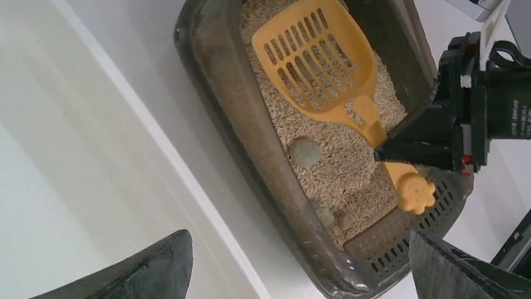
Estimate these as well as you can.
On the horizontal axis of the image, the litter box at (353,274) is positioned relative to the gripper on the right.
For the yellow slotted scoop at (314,50) versus the litter box at (353,274) in the camera frame, the vertical direction is up.
The gripper is, relative to the yellow slotted scoop at (314,50) in this image, on the left.
